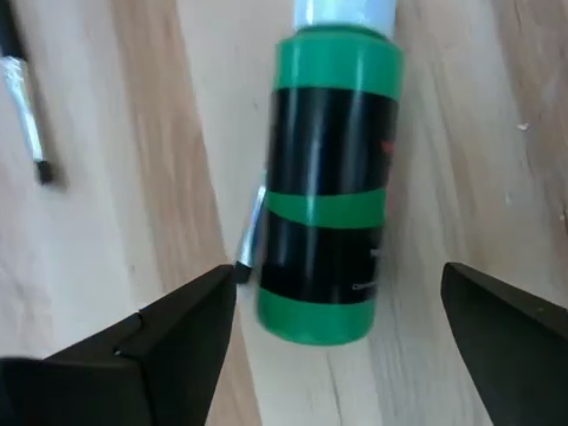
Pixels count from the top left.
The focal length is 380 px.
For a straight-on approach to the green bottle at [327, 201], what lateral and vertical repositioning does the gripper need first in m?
0.006 m left / 0.027 m up
